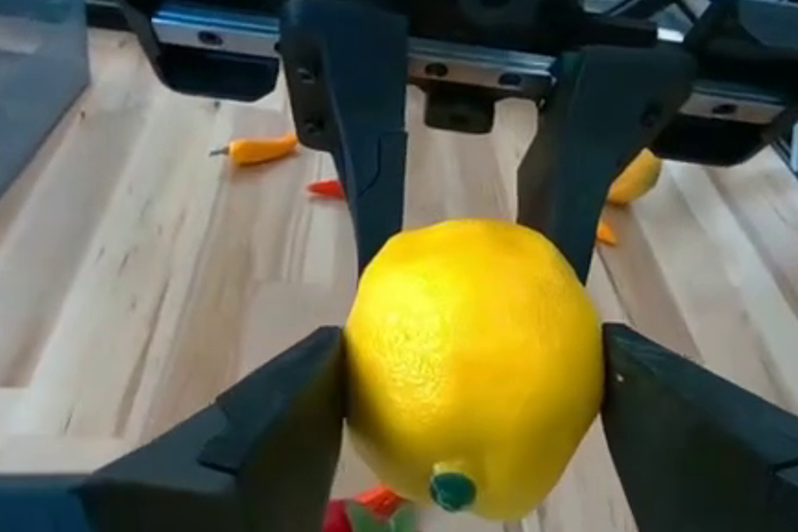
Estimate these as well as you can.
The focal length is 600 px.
Hey, how wide's the lemon at <473, 331>? about 42 millimeters
